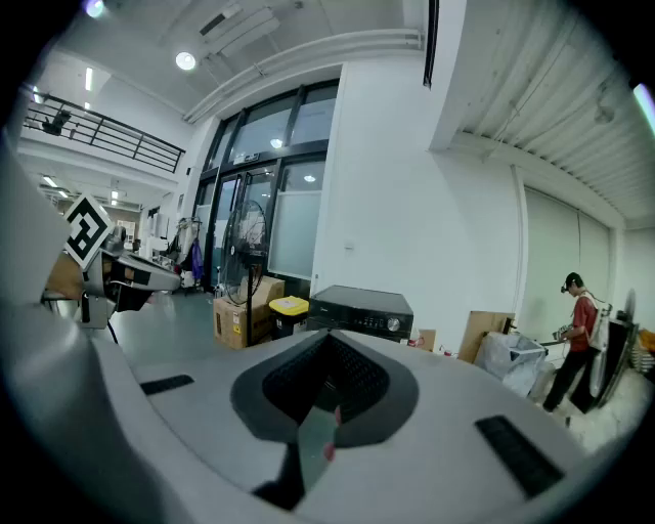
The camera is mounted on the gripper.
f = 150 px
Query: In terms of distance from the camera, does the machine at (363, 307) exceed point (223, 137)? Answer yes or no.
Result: no
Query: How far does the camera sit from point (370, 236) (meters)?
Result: 1.53 m
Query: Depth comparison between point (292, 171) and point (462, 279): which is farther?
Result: point (292, 171)
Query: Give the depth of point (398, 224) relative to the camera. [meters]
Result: 1.45 m
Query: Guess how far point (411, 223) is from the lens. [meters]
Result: 1.40 m
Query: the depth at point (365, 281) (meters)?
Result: 1.53 m
